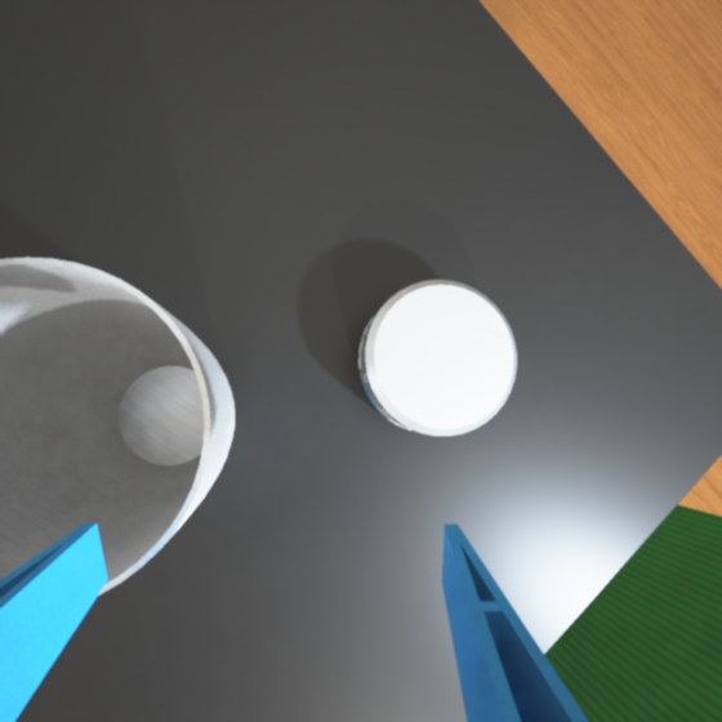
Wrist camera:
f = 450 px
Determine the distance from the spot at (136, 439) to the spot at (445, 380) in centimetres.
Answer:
16.9
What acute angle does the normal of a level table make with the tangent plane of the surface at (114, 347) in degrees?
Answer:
11
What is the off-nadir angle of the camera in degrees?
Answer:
10
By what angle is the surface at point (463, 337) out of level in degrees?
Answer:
0
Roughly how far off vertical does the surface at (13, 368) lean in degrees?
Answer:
5
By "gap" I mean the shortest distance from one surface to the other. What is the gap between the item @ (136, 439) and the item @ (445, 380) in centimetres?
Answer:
7.0
